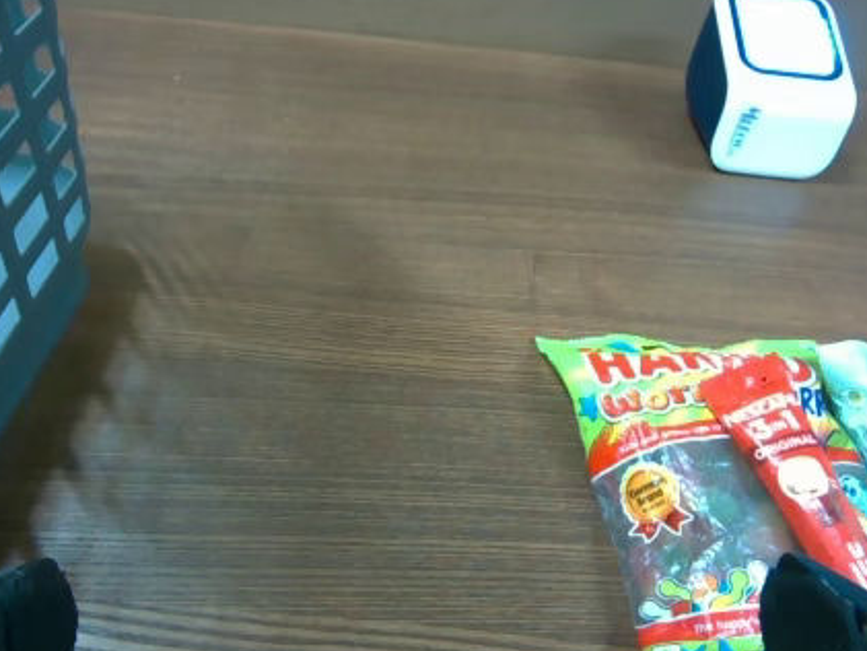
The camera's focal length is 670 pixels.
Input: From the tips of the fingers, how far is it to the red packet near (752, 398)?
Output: 22.8 cm.
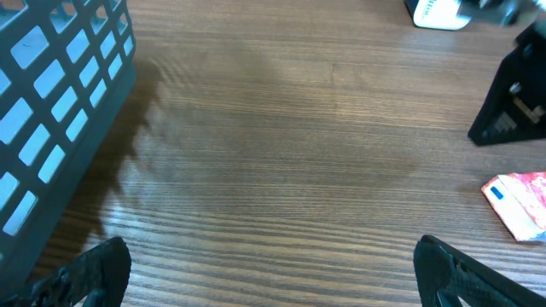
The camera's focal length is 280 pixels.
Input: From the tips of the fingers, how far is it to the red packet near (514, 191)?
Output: 24.3 cm.
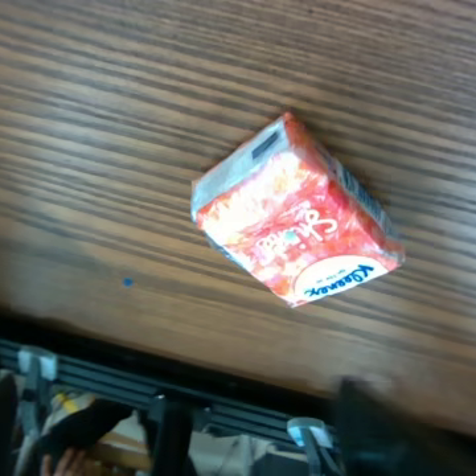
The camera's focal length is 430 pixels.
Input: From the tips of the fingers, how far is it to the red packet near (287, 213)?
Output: 8.9 cm.
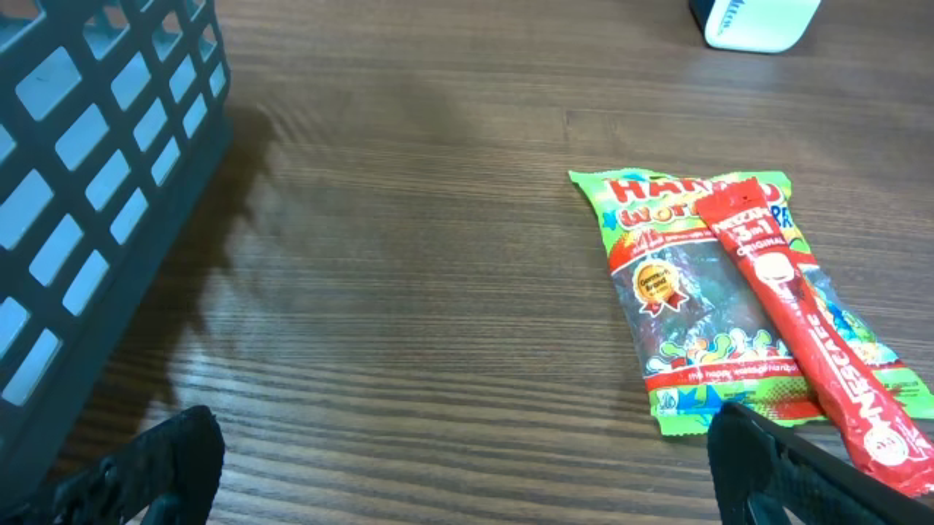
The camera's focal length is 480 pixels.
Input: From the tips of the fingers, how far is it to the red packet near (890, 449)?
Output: 20.5 cm.
